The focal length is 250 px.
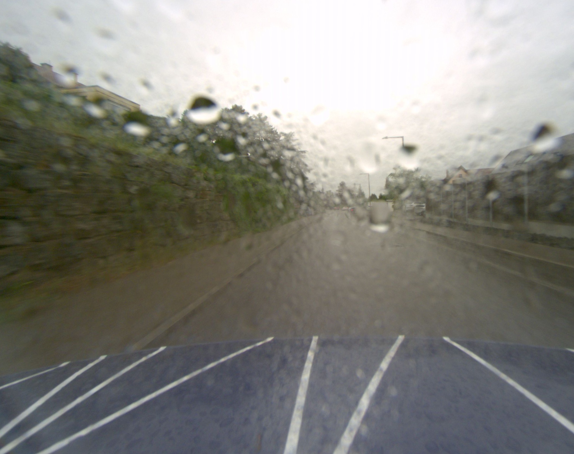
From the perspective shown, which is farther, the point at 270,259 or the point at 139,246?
the point at 270,259

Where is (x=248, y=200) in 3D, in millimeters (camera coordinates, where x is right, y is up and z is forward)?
(-2182, 1582, 15381)

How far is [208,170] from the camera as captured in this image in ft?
45.5

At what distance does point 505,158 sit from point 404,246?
43.9 meters

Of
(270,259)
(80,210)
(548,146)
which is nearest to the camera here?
(80,210)

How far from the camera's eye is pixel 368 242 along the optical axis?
1072 cm

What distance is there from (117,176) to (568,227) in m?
14.3

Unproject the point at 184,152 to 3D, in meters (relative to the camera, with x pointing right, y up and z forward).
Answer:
(-4.83, 3.62, 12.71)

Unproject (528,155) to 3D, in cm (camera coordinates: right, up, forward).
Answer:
(3394, 985, 3118)

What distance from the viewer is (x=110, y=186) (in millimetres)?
6484

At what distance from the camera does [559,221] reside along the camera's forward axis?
826 centimetres

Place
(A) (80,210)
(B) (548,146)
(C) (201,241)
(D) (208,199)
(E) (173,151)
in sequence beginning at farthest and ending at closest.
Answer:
(B) (548,146) > (E) (173,151) > (D) (208,199) > (C) (201,241) > (A) (80,210)

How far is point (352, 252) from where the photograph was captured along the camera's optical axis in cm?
875

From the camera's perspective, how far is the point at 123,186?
23.0ft

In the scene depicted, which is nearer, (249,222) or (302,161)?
(249,222)

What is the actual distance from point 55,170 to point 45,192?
2.06ft

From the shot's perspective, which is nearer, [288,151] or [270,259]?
[270,259]

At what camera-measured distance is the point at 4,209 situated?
4496 mm

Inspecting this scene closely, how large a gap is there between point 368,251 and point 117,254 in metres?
7.13

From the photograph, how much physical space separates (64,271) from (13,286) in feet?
2.39

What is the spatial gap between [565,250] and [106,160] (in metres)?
13.1

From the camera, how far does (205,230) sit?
33.5ft

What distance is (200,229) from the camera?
32.5 feet
